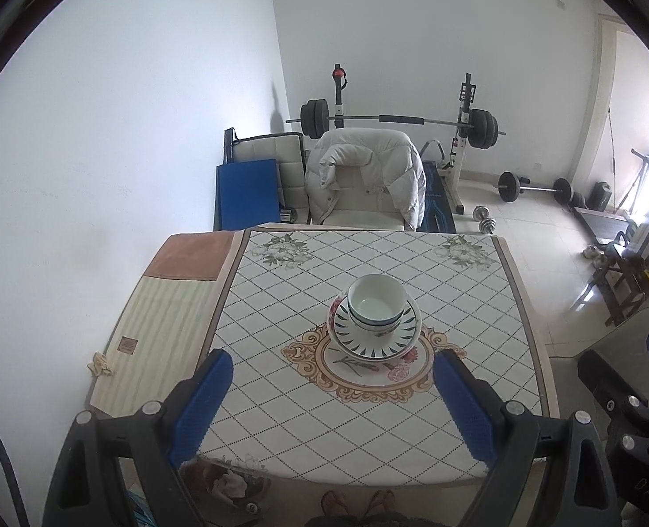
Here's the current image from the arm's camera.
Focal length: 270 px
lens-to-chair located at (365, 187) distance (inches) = 50.6
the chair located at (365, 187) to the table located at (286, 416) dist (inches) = 43.0
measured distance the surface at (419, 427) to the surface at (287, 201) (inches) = 49.1
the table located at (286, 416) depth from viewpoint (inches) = 18.5
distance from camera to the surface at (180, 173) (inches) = 37.2
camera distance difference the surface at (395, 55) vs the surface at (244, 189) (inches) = 15.9
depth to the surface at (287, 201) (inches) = 56.2
